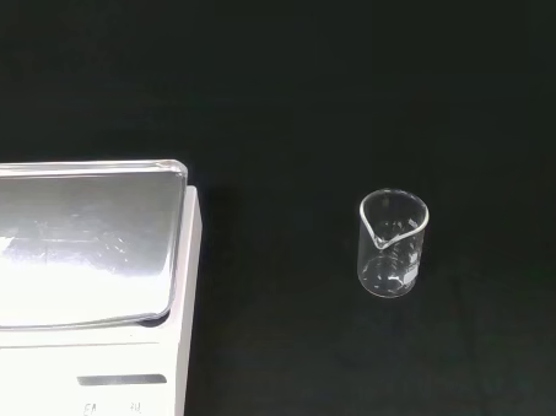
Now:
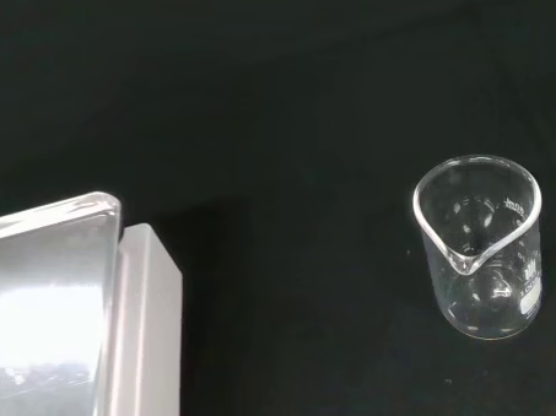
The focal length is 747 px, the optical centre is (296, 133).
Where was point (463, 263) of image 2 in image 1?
[380, 243]
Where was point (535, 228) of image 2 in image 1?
[422, 235]
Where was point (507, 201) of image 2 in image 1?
[410, 220]
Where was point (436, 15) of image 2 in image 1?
[388, 101]
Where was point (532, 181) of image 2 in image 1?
[425, 209]
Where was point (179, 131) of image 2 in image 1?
[204, 136]
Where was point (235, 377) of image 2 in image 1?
[228, 290]
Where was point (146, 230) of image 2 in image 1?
[194, 190]
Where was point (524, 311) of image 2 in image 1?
[405, 282]
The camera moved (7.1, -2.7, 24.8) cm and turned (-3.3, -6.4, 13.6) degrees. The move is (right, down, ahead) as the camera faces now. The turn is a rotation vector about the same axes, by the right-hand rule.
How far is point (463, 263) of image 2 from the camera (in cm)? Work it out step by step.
Same point in image 1: (380, 243)
Lens distortion: small
Corrected for the turn = (380, 243) rotated by (3.3, 6.4, -13.6) degrees = (483, 168)
Disparity in y = 168 - 263 = -95 px
Pixels from centre = 168 - 133 = 35 px
Depth = (focal length * move down - pixels from centre * move ahead) / disparity = (747 * (-2.7) - 35 * 24.8) / (-95) = (-2016.9 - 868) / (-95) = -2884.9 / (-95) = 30.4 cm
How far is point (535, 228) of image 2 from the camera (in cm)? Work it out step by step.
Same point in image 1: (422, 235)
Lens distortion: small
Corrected for the turn = (422, 235) rotated by (3.3, 6.4, -13.6) degrees = (524, 151)
Disparity in y = 151 - 228 = -77 px
Pixels from centre = 151 - 133 = 18 px
Depth = (focal length * move down - pixels from centre * move ahead) / disparity = (747 * (-2.7) - 18 * 24.8) / (-77) = (-2016.9 - 446.4) / (-77) = -2463.3 / (-77) = 32.0 cm
